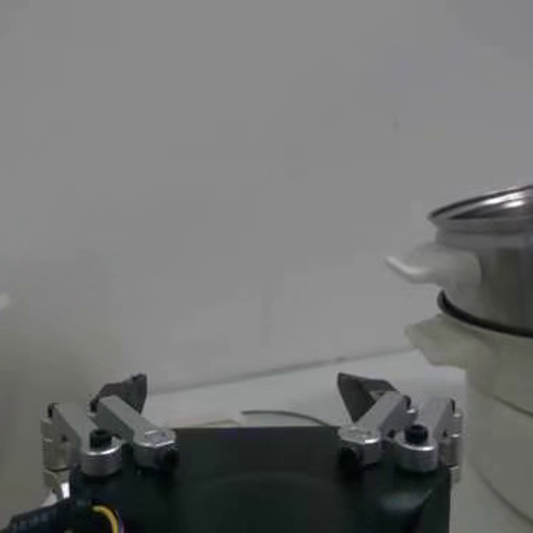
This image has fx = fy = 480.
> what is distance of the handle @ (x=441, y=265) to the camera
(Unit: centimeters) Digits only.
31.4
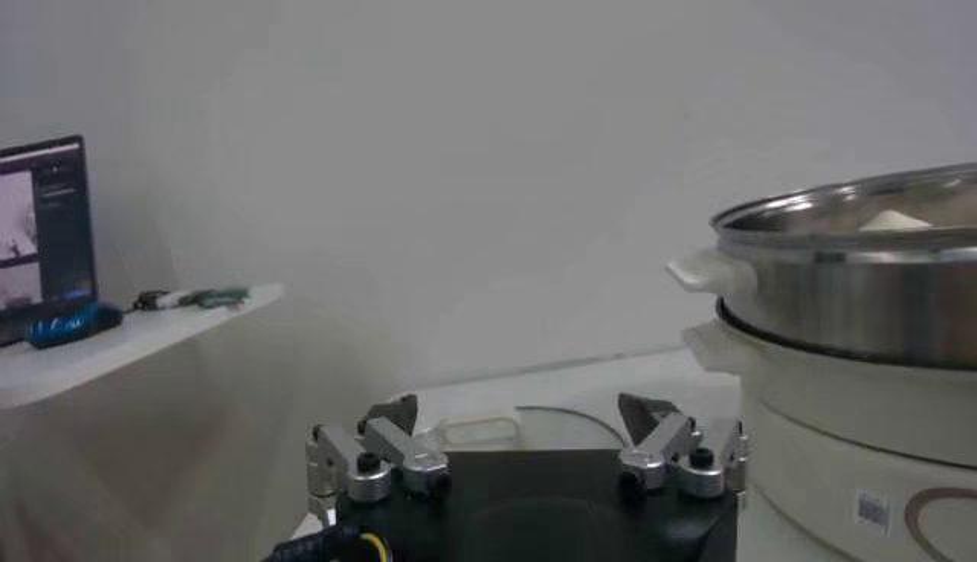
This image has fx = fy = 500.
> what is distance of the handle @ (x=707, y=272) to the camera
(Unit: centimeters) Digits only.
34.1
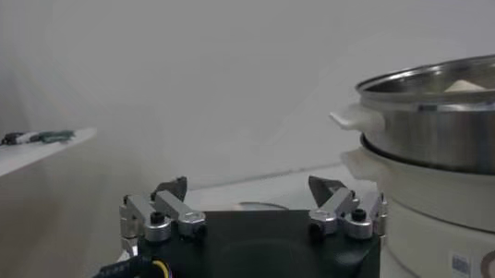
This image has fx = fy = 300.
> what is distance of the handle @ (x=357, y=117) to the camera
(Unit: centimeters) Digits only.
33.7
